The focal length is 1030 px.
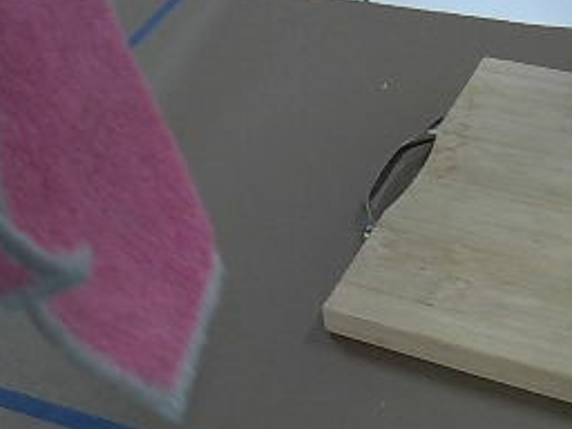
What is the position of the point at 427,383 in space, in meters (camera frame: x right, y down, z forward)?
(0.065, 0.077, 0.466)

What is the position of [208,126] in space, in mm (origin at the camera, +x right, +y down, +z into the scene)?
(-47, -54, 646)

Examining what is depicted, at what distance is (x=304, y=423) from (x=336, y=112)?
245 millimetres

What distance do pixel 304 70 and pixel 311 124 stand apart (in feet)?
0.204

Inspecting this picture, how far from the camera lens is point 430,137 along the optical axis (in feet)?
1.971

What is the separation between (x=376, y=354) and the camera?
0.483 m

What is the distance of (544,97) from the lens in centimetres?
60.6

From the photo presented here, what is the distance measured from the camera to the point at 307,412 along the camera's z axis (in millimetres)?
461

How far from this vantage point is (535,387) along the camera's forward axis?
452mm

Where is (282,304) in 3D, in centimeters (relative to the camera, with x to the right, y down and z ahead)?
(-0.2, 4.5, 51.7)

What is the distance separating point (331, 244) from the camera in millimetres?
548

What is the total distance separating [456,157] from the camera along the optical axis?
570 mm

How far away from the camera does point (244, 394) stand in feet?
1.552

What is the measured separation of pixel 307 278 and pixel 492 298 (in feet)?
0.326

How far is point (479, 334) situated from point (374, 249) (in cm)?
7.8

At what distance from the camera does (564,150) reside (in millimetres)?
566
